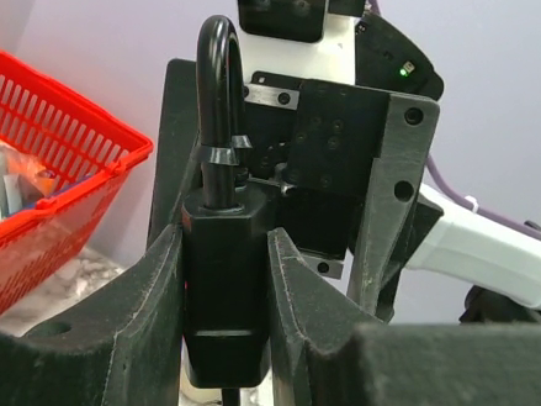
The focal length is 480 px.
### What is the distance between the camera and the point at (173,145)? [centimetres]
20.6 cm

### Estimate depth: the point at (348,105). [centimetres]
21.8 cm

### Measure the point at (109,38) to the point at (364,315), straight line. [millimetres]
796 mm

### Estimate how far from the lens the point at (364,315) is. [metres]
0.085 m

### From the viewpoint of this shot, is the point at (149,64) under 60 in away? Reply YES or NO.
YES

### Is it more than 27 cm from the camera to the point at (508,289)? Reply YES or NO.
YES

